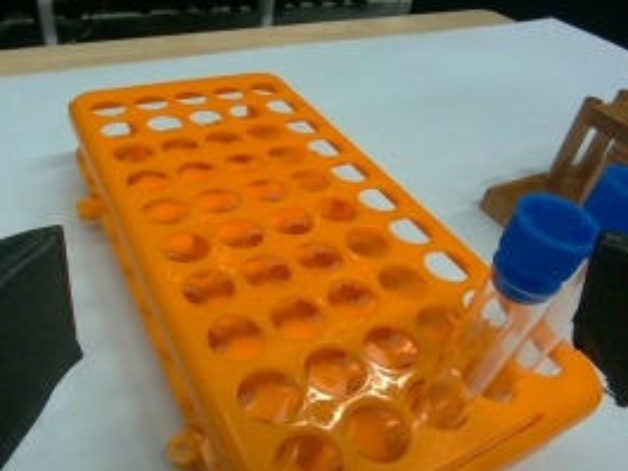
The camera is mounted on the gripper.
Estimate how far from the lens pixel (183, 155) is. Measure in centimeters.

~23 centimeters

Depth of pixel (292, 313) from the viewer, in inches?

~7 inches

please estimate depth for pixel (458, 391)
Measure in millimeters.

~143 millimeters

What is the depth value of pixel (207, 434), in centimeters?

~14 centimeters

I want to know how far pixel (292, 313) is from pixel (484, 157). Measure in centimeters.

~25 centimeters

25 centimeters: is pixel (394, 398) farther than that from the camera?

no

